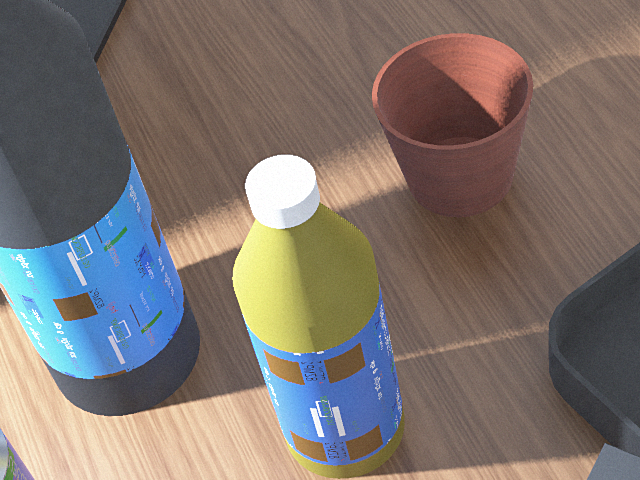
Is the bottle near <318, 324> less than 1000 millimetres away from where the picture was taken?
A: No B: Yes
-> B
From the camera's point of view, is point <401, 89> or point <342, 354> farther away?
A: point <401, 89> B: point <342, 354>
-> A
So how far away from us is the cup near <455, 110> in this picture?
A: 810 millimetres B: 1713 millimetres
-> A
